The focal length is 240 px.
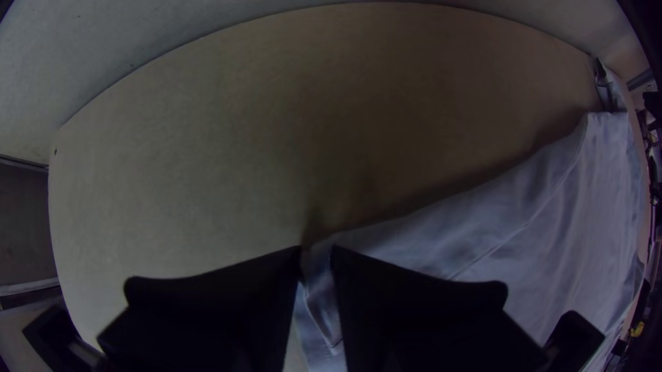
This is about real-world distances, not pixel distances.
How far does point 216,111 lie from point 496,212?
181mm

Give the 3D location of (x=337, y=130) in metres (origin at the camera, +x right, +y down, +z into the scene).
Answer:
(0.012, -0.032, 0.128)

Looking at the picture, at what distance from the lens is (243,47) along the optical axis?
5.37 inches

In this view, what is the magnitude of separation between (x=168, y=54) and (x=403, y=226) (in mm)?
209

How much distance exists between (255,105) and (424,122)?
100mm

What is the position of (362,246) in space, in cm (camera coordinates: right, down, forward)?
(2.4, 2.9, 11.8)

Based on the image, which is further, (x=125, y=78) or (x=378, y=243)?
(x=125, y=78)

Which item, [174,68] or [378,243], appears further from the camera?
[174,68]

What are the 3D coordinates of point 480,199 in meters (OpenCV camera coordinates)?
(0.097, 0.006, 0.116)

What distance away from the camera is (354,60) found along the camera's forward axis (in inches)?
5.18

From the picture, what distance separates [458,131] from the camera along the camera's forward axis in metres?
0.12

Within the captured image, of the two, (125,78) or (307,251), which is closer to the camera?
(307,251)

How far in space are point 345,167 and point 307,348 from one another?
107mm

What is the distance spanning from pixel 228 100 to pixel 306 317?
135 millimetres

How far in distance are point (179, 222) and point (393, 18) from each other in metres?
0.20

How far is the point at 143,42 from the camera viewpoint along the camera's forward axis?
12.9 cm

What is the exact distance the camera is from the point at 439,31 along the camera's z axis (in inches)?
5.23

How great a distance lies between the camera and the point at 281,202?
0.13 metres

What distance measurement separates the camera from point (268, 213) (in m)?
0.13

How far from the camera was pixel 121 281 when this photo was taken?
0.13 metres

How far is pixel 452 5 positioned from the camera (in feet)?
0.45
